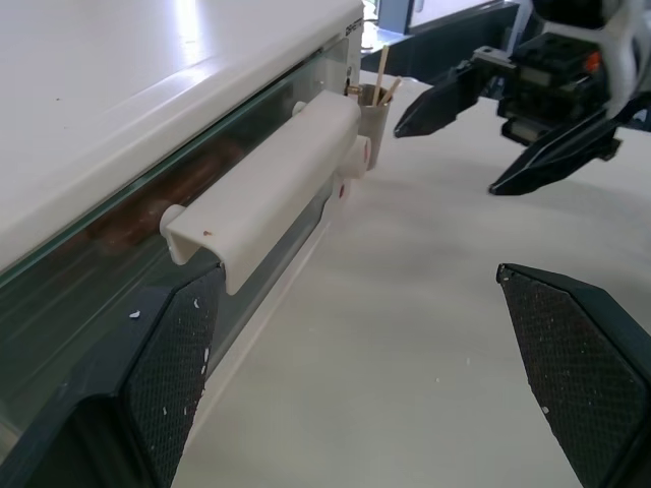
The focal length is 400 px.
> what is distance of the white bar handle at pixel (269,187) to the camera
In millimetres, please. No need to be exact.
150 mm
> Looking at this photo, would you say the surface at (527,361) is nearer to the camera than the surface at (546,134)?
yes
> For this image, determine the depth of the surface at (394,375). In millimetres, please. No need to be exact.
264 mm
